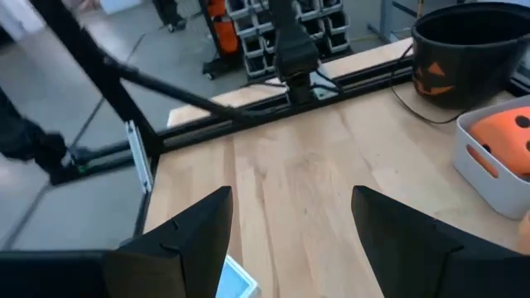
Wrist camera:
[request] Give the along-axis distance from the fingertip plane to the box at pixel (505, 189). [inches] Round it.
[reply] Around 7 in.
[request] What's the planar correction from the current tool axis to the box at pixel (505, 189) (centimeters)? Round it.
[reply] Right: 28 cm; down: 10 cm.
